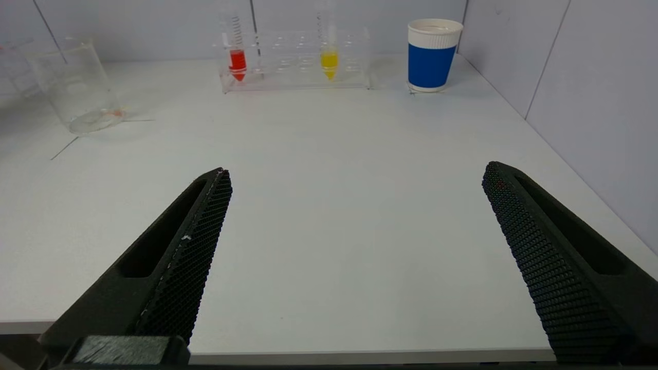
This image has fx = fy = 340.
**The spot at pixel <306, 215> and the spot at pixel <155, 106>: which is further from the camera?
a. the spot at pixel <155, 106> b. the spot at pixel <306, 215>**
a. the spot at pixel <155, 106>

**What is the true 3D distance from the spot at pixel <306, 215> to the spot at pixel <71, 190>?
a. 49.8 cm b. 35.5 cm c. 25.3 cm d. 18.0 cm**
c. 25.3 cm

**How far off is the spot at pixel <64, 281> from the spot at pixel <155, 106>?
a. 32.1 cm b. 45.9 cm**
a. 32.1 cm

